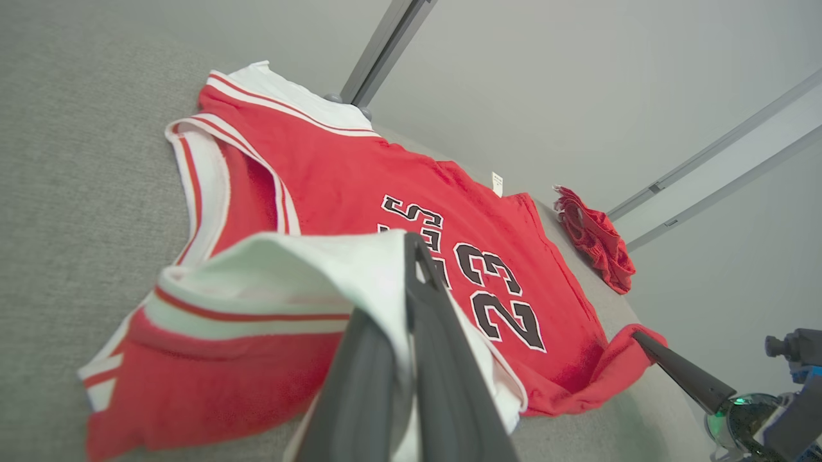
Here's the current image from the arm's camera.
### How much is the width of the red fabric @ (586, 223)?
About 63 mm

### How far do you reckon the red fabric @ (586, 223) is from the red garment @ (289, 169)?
About 473 mm

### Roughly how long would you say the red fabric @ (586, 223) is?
About 208 mm

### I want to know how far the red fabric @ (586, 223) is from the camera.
About 512 mm

